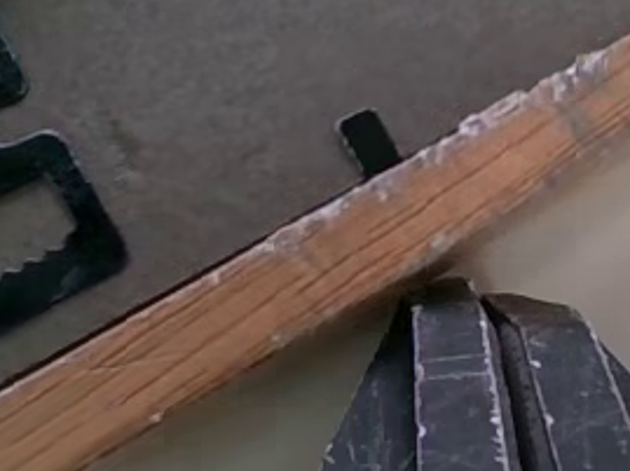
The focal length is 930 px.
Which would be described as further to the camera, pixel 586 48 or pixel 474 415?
pixel 586 48

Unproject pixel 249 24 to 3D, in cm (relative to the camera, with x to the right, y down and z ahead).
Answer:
(-0.7, -2.3, 10.3)

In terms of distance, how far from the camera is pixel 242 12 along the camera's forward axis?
0.104 metres

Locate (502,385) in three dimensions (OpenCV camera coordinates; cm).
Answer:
(1.5, 1.2, 7.5)

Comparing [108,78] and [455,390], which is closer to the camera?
[455,390]

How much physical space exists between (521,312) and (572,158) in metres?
0.018

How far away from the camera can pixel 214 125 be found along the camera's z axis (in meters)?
0.100

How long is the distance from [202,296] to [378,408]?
23 mm

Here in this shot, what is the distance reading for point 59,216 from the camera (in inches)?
3.77

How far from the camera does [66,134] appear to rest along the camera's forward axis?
0.099 metres

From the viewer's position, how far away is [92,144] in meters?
0.099

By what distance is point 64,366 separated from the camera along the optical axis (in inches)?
3.44

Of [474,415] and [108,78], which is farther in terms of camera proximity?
[108,78]

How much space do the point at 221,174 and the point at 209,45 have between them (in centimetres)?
1.5

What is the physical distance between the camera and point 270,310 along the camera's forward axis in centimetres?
8.8

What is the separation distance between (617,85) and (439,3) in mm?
22

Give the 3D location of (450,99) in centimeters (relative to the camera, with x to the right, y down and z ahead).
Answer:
(1.5, -1.5, 10.1)

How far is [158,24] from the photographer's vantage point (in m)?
0.103

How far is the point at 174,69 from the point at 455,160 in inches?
1.25

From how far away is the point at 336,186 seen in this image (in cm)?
9.8
